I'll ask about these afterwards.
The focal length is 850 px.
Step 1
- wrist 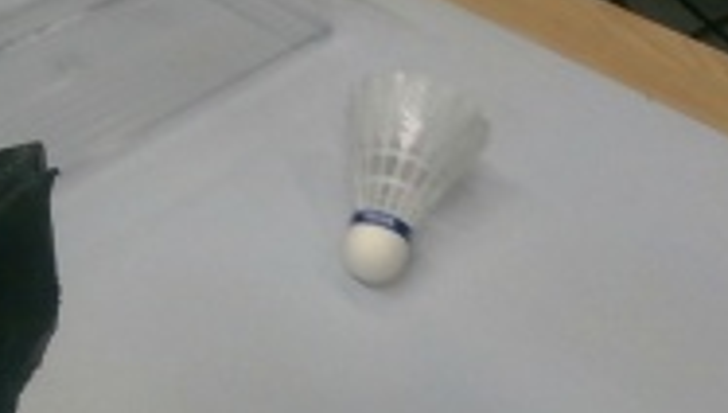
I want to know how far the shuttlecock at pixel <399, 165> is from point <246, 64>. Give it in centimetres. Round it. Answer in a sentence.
Going straight from the shuttlecock at pixel <399, 165> to point <246, 64> covers 14 cm.
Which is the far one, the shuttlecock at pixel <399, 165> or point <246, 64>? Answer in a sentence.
Checking the shuttlecock at pixel <399, 165> against point <246, 64>, the farther from the camera turns out to be point <246, 64>.
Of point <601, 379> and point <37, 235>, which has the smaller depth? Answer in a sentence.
Of point <601, 379> and point <37, 235>, the camera is closer to point <37, 235>.
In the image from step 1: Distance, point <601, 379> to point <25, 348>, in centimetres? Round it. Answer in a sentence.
The segment joining point <601, 379> and point <25, 348> has a length of 26 cm.
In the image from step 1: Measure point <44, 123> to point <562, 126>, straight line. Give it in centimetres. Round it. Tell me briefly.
Straight-line distance, point <44, 123> to point <562, 126>: 24 cm.
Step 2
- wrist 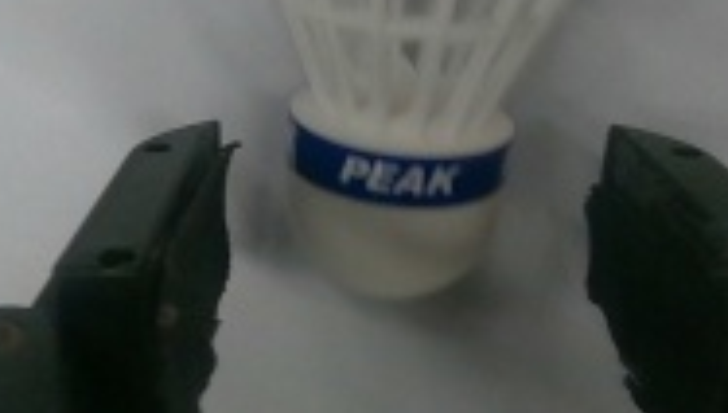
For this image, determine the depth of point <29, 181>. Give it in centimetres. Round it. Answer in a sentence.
The estimated depth of point <29, 181> from the camera is 11 cm.
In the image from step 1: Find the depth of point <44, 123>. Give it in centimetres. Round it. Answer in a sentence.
The depth of point <44, 123> is 38 cm.
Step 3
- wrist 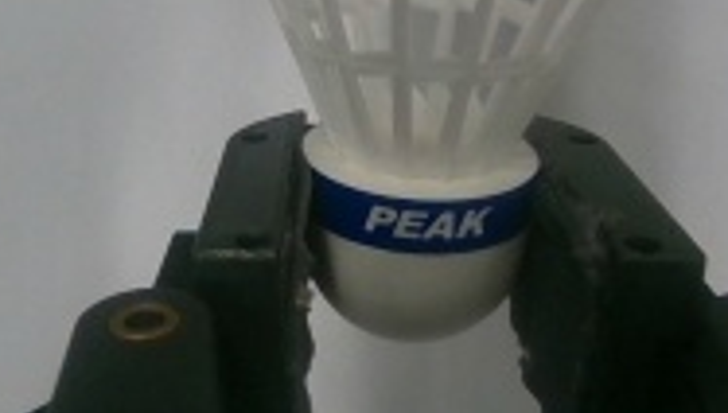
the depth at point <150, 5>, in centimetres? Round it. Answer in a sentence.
Point <150, 5> sits 22 cm from the camera.
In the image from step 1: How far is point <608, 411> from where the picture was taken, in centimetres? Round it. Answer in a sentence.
The photo places point <608, 411> at a depth of 30 cm.
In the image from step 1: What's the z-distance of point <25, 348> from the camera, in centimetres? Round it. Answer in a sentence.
The estimated depth of point <25, 348> from the camera is 8 cm.
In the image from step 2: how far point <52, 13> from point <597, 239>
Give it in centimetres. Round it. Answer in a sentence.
Measured point to point, point <52, 13> and point <597, 239> are 8 cm apart.
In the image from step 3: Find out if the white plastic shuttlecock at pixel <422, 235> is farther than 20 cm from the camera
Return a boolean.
False
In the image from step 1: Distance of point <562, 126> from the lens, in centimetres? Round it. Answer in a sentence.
The camera sees point <562, 126> at a depth of 41 cm.
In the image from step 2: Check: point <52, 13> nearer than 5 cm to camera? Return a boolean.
False
